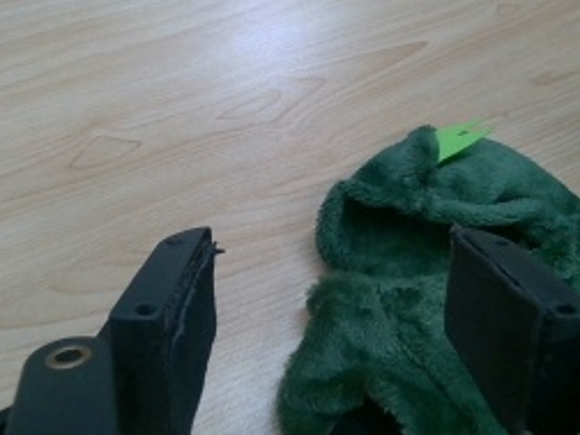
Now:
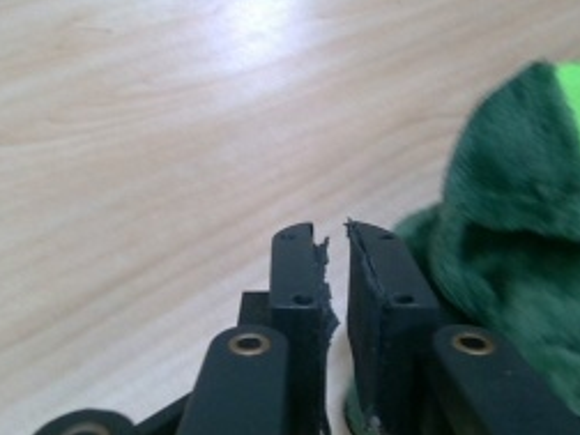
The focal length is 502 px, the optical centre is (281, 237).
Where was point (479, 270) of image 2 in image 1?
moved
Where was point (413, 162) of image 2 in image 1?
hidden
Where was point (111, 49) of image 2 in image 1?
[141, 173]
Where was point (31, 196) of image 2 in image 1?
hidden
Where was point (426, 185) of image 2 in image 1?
hidden
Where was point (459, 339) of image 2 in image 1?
on the gripper
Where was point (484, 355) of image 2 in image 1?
on the gripper
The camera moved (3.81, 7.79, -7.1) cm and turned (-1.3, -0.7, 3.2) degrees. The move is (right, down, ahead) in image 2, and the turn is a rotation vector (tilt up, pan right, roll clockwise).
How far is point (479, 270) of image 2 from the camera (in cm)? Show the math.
Match in image 1: it moved, so can't triangulate
Depth ~ 15.7 cm
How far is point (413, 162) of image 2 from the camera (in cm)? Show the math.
Match in image 1: hidden, so can't triangulate
Depth ~ 25.3 cm
